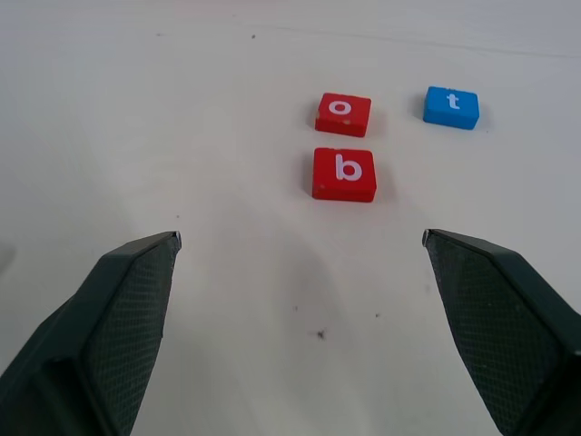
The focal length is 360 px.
Between the spot at [470, 357] and the spot at [292, 226], how far is it? Give it in inches. Tell me briefly.
The real-world distance between the spot at [292, 226] and the spot at [470, 357] is approximately 4.1 inches.
Find the distance between the spot at [333, 220] and the camera. Give it in inches. Tell me briefly.
The camera sees the spot at [333, 220] at a depth of 6.9 inches.
how far is the spot at [284, 352] from the spot at [339, 222] in real life
Give it in inches. Tell me briefly.
The spot at [339, 222] and the spot at [284, 352] are 2.8 inches apart.
